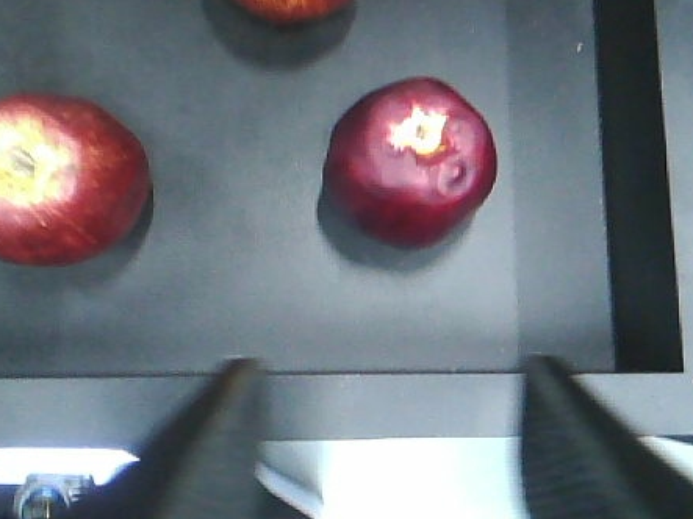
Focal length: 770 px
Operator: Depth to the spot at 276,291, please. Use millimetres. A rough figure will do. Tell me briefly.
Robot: Estimated at 373 mm.
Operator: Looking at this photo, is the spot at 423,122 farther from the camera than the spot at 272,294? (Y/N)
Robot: N
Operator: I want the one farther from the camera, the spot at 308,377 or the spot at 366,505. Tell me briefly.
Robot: Probably the spot at 366,505.
